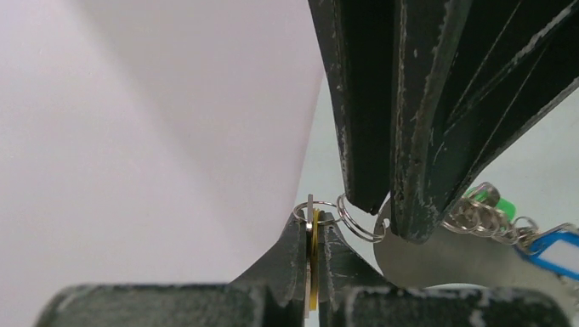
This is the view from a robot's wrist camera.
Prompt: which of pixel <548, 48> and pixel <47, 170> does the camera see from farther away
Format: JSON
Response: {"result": "pixel <47, 170>"}

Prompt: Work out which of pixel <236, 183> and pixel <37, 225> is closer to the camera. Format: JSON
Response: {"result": "pixel <37, 225>"}

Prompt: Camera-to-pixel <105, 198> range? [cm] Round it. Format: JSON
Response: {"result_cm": 58}

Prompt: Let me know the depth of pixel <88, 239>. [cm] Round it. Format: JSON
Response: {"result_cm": 57}

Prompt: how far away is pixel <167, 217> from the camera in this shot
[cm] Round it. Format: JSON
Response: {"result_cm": 62}

